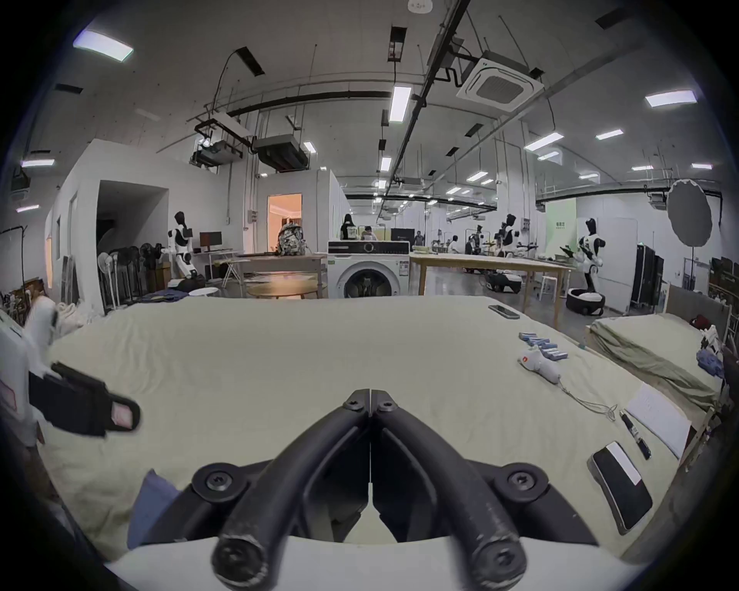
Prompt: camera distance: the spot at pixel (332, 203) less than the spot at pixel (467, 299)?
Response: no

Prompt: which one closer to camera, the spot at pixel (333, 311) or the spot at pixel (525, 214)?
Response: spot at pixel (333, 311)

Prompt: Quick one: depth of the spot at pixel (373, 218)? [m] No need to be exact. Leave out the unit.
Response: 8.1

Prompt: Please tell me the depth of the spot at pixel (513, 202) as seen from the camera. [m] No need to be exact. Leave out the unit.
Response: 5.2

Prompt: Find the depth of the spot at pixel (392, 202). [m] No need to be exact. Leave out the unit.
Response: 7.9

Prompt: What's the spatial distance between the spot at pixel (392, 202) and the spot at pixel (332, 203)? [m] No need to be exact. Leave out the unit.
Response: 2.5

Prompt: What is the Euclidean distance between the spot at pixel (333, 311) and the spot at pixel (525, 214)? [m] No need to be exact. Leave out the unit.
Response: 6.9

